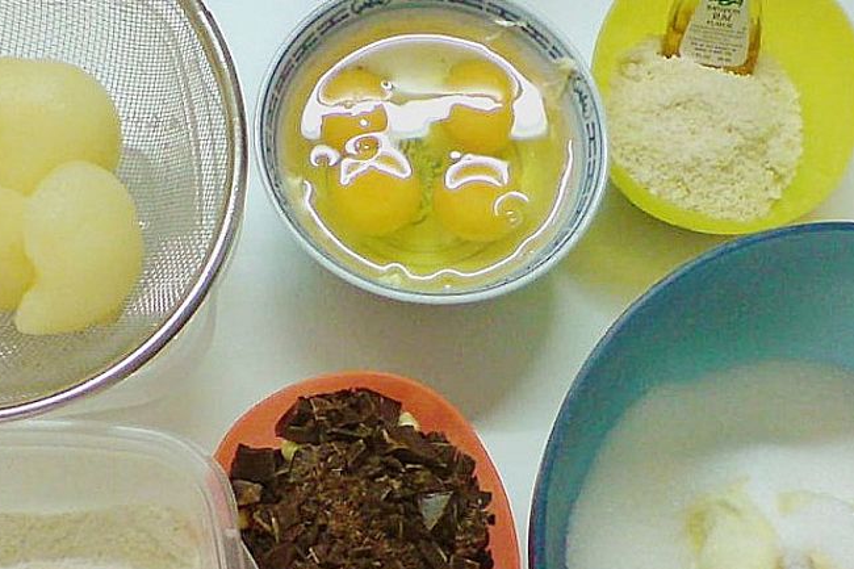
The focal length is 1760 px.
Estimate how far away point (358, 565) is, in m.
0.69
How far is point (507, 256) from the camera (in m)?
0.74
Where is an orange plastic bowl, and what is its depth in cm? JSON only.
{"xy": [486, 478], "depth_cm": 72.2}
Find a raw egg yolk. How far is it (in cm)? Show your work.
Location: (478, 200)
Opposite edges: (438, 182), (523, 222)
Apparent span = sqrt((523 - 438)^2 + (222 - 182)^2) = 94 px
Physical span ≈ 4.0 cm
Depth = focal length * physical span / apparent span = 1760 * 4.0 / 94 = 74.9 cm
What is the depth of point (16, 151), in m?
0.65
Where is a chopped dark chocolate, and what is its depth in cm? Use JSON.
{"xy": [367, 542], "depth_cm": 69.4}
